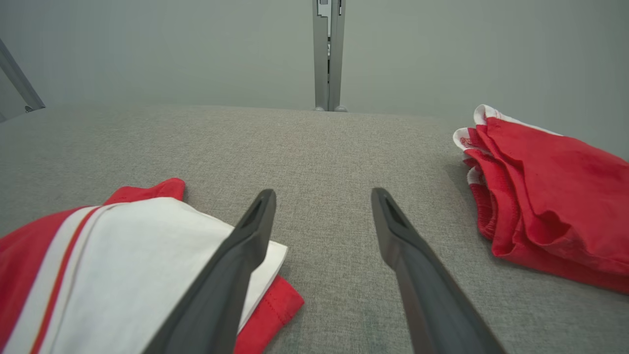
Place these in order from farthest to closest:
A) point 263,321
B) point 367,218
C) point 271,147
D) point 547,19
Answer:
point 547,19 > point 271,147 > point 367,218 > point 263,321

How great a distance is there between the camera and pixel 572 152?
21.3 centimetres

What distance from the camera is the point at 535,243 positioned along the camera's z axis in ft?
0.508

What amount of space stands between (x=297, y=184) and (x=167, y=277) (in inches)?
5.11

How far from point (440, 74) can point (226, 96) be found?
1.699 feet

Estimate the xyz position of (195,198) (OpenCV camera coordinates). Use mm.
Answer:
(-114, 22, 232)

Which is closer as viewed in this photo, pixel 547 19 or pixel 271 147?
pixel 271 147

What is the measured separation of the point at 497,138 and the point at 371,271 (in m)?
0.162

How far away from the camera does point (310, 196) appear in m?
0.230

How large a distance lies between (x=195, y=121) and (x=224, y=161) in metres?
0.124

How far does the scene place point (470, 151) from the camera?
21.4cm

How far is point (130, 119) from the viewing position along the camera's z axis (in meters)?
0.374

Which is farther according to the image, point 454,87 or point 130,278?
point 454,87

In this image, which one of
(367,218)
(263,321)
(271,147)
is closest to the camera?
(263,321)

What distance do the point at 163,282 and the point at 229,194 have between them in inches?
3.70

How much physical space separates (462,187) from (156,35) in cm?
68.0

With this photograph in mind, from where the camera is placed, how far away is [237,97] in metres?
0.628

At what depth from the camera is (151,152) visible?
0.295m

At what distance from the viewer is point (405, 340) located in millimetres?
141

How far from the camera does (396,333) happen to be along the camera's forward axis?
0.471 ft

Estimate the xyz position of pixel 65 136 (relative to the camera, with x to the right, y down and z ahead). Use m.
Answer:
(-0.365, -0.056, 0.338)

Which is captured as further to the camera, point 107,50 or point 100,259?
point 107,50

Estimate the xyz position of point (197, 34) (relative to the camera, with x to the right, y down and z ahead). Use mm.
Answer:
(-262, -313, 533)
